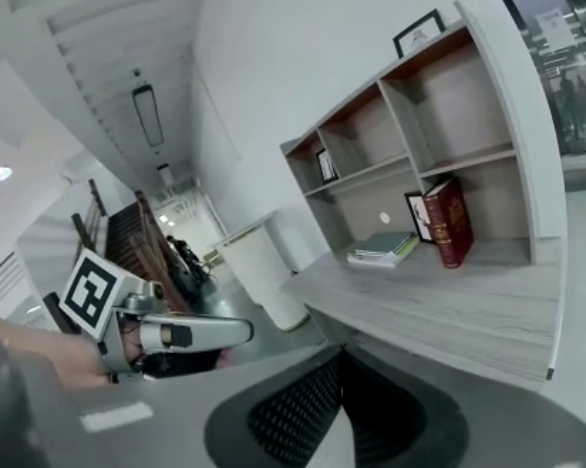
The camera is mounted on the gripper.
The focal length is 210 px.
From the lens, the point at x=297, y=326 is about 1.49 m away.
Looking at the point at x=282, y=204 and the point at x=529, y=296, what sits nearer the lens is the point at x=529, y=296.
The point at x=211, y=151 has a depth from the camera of 2.73 m.
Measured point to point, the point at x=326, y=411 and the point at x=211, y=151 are 3.09 m apart.
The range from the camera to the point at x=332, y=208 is 1.12 m.
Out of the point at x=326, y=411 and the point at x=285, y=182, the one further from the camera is the point at x=285, y=182.
